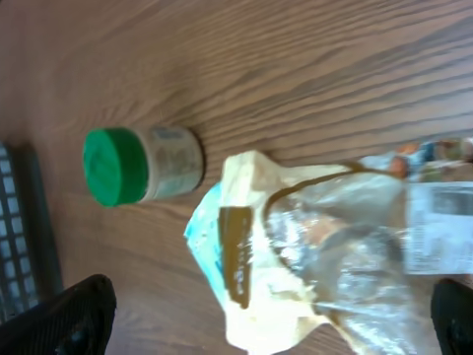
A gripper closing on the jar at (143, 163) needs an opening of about 59mm.
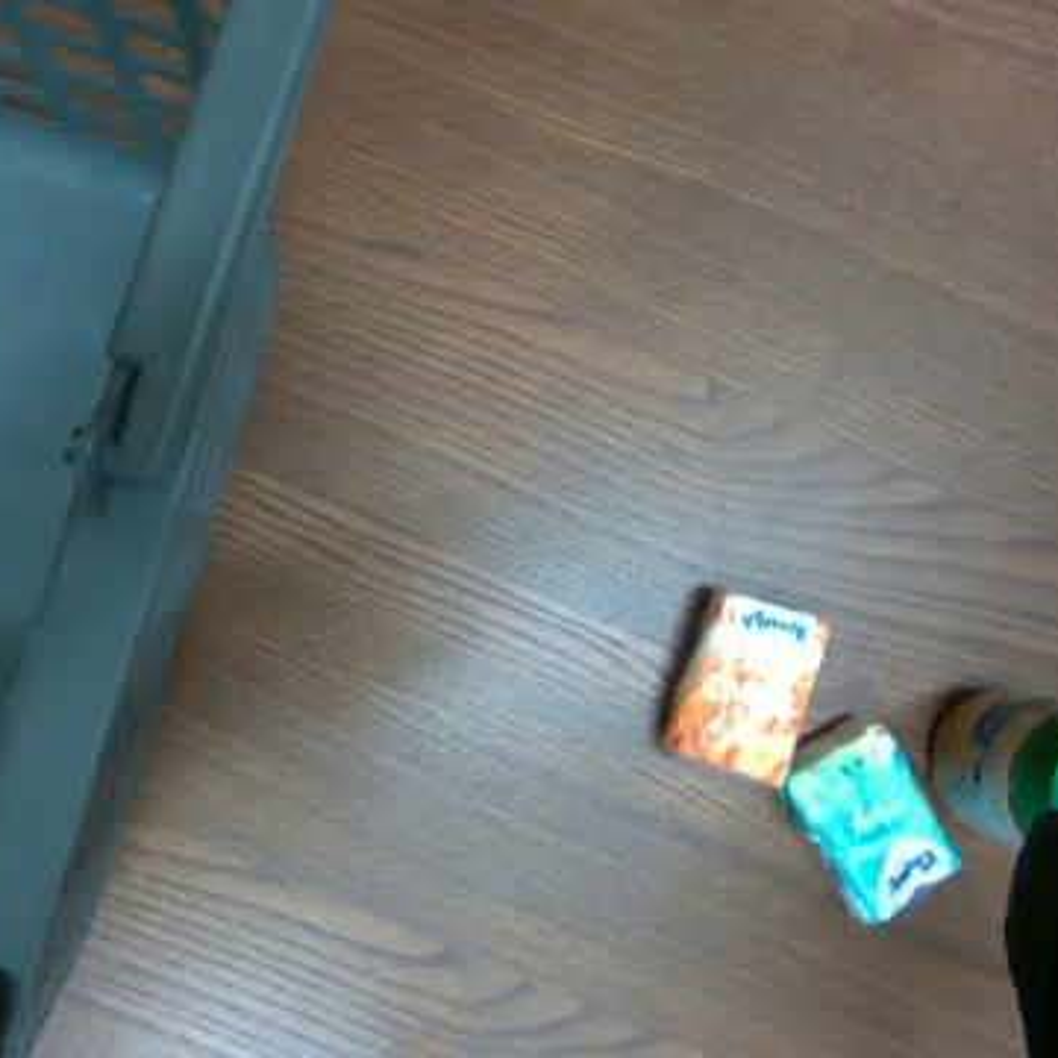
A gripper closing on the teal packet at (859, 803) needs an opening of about 51mm.
